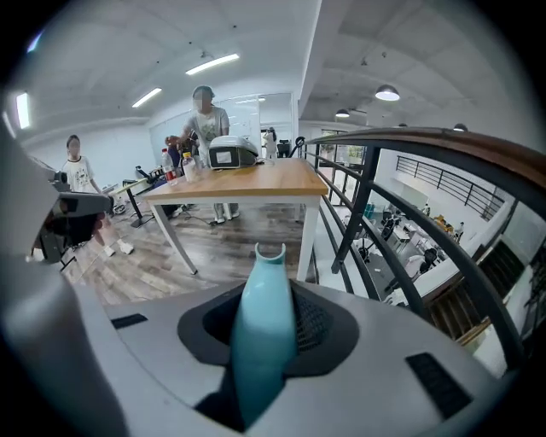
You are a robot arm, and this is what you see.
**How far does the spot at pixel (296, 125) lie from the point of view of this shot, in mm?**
Looks like 3018 millimeters.

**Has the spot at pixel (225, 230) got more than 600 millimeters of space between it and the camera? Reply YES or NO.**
YES.

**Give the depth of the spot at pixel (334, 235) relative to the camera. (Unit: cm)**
Looks like 104.1 centimeters.

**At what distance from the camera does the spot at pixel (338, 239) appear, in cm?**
99.8 centimeters or so.

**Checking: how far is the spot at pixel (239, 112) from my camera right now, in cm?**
About 302.3 centimeters.

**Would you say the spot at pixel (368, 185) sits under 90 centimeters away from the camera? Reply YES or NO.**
YES.

